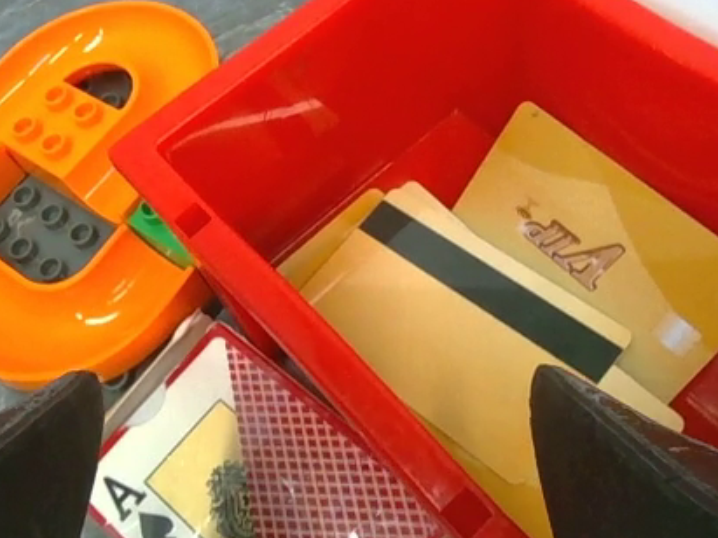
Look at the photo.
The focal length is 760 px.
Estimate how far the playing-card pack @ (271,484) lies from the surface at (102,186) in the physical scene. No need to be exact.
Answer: 12 centimetres
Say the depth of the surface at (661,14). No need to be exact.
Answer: 18 centimetres
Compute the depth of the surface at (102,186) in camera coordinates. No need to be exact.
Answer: 25 centimetres
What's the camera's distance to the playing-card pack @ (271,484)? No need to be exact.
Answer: 20 centimetres
